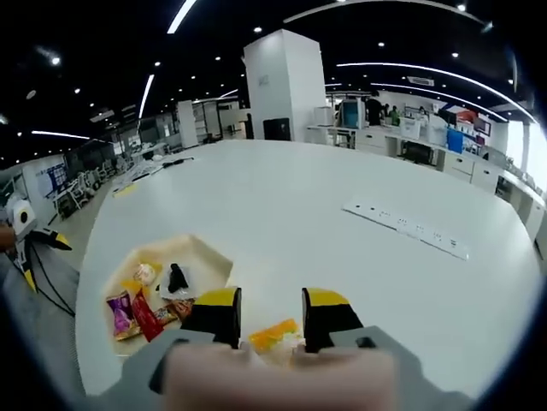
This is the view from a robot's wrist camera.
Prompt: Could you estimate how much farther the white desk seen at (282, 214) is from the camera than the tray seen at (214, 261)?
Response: 13.2 centimeters

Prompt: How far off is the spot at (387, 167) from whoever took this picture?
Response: 58.9 centimeters

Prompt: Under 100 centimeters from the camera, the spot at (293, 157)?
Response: yes

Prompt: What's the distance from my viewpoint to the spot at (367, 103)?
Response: 316.5 centimeters

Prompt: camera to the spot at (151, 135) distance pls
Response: 515.3 centimeters

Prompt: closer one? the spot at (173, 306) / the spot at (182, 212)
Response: the spot at (173, 306)

